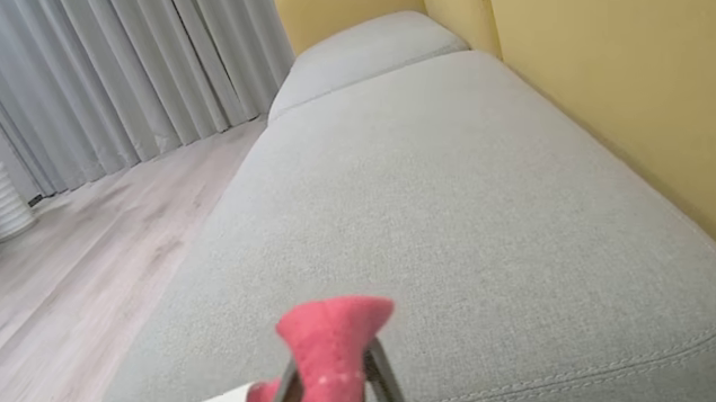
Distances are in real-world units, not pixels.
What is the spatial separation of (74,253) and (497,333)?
7.286 feet

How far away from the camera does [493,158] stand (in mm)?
633

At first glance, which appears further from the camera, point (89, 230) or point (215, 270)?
point (89, 230)

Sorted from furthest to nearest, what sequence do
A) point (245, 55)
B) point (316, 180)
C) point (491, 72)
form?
point (245, 55), point (491, 72), point (316, 180)

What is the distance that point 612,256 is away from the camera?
410 mm

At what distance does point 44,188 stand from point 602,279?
12.761ft

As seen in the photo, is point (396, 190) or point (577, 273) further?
point (396, 190)

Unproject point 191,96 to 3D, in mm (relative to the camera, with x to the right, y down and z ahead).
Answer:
(-992, -612, 3421)

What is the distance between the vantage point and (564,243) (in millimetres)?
436

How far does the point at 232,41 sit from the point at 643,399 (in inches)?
129.23

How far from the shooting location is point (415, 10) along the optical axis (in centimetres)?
241.8

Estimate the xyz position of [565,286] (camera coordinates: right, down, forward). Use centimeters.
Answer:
(14.5, 6.0, 39.0)

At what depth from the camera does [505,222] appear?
489mm

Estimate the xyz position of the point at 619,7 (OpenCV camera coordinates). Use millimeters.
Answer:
(267, -195, 620)

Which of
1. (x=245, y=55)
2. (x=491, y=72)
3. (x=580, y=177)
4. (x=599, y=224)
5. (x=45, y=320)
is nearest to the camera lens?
(x=599, y=224)

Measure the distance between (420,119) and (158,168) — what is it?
2.63 meters

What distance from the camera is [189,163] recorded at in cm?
294.7

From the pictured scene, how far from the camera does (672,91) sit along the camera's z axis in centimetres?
53.2

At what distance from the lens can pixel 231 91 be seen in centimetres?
341.6

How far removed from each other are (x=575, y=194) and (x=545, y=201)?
0.090 feet

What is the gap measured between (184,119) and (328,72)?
6.859ft

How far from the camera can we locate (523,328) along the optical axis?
14.53 inches
